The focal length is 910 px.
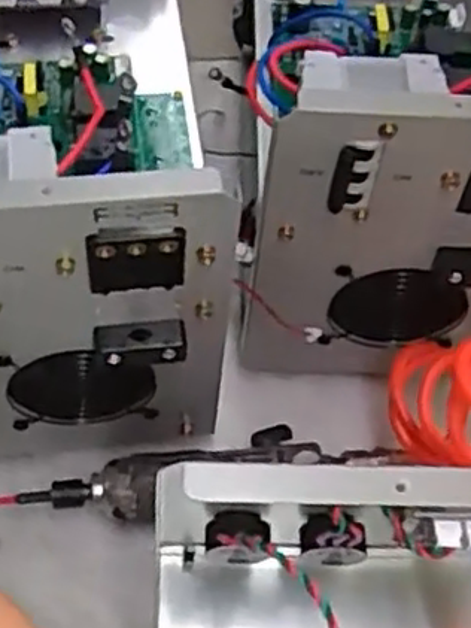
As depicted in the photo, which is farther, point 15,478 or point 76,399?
point 15,478

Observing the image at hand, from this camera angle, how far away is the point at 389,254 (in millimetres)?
546

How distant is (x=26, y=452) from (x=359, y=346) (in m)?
0.239

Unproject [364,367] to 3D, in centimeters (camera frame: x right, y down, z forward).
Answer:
(9.2, 3.8, 66.1)

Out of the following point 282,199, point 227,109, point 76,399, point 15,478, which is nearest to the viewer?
point 282,199

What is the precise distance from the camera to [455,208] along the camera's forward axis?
0.506 metres

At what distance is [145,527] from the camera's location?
2.002ft

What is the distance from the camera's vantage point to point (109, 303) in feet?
1.573

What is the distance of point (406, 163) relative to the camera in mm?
474

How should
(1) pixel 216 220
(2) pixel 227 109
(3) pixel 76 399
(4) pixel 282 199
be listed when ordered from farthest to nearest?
1. (2) pixel 227 109
2. (3) pixel 76 399
3. (4) pixel 282 199
4. (1) pixel 216 220

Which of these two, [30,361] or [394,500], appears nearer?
[394,500]

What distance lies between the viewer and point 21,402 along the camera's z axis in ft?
1.837

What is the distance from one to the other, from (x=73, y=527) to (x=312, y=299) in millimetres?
216

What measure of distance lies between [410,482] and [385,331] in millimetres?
278

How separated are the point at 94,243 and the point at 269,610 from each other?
0.207m

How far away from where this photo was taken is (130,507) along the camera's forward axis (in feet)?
1.944

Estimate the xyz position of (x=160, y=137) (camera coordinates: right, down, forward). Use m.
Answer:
(-0.048, -0.111, 0.571)

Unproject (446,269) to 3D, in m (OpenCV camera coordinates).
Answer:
(0.127, -0.027, 0.556)

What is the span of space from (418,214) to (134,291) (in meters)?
0.165

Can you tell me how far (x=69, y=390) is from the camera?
21.55 inches

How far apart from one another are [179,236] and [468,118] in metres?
0.156

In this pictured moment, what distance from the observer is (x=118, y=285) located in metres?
0.464

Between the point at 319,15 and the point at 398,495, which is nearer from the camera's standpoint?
the point at 398,495
